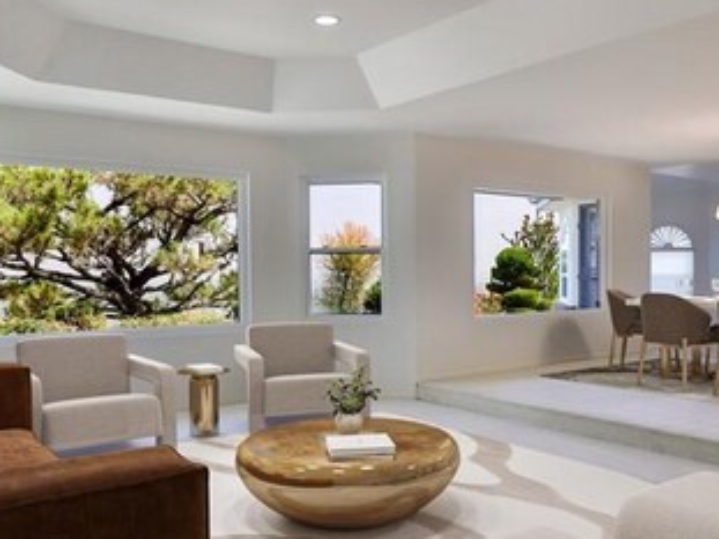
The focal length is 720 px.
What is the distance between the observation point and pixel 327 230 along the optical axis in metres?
6.84

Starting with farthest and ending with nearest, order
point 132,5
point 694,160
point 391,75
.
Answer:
point 694,160 → point 391,75 → point 132,5

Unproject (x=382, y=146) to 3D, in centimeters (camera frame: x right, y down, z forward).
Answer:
(22, -113, 670)

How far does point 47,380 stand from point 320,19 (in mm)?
2798

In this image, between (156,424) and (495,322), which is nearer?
(156,424)

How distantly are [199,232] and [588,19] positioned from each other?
3837mm

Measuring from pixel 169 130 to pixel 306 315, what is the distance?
6.70 feet

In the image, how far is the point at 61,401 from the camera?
451 cm

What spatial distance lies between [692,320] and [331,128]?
353 cm

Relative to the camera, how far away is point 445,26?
15.1 feet

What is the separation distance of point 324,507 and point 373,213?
3990 mm

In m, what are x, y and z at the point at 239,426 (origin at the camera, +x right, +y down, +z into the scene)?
(-0.92, 1.21, 5.58)

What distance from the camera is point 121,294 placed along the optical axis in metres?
6.10

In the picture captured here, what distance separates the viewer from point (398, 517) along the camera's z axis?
3.33 metres

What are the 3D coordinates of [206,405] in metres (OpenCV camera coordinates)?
(-1.11, 1.00, 5.31)

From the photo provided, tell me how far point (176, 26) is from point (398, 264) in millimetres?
2967

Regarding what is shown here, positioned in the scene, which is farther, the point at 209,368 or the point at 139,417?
the point at 209,368

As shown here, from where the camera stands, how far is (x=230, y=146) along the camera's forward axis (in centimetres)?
648

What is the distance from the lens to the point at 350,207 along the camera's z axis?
6857 millimetres

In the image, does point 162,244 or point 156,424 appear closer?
point 156,424

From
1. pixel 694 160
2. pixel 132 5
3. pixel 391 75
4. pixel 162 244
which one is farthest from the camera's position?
pixel 694 160

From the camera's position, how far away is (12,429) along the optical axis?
3.69 meters

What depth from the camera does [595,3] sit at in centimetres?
379
